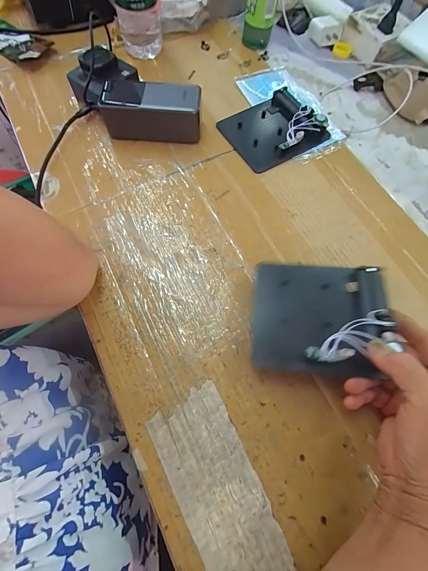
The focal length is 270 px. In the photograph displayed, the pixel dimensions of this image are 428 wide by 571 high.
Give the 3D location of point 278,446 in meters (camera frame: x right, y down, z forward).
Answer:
(0.060, 0.151, 0.256)

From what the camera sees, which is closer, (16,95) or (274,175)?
(274,175)

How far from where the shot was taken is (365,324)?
0.834 ft

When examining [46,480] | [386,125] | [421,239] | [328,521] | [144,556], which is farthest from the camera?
[386,125]

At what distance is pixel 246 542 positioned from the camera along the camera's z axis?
22.8 cm

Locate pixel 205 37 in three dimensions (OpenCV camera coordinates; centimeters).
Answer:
(-1.5, -44.0, 48.5)

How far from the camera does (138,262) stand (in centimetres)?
32.2

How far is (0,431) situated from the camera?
207 mm

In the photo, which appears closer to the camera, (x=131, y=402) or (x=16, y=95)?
(x=131, y=402)

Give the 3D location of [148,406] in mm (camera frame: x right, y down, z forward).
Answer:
(-64, 117, 264)

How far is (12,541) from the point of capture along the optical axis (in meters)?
0.179

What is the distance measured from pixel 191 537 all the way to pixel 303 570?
0.094 m

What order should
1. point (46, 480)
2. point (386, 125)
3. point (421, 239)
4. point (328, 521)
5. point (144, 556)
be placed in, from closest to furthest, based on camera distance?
point (46, 480), point (328, 521), point (144, 556), point (421, 239), point (386, 125)

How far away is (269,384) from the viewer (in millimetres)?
275

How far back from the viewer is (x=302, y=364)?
10.09 inches

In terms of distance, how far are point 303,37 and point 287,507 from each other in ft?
2.296

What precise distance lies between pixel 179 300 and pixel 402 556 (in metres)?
0.260

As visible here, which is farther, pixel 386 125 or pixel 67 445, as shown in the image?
pixel 386 125

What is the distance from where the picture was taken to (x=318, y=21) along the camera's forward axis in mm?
480

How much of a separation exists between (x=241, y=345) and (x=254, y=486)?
0.124 m

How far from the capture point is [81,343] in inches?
17.82

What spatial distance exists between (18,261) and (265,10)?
528 mm

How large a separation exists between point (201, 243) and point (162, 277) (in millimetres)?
64
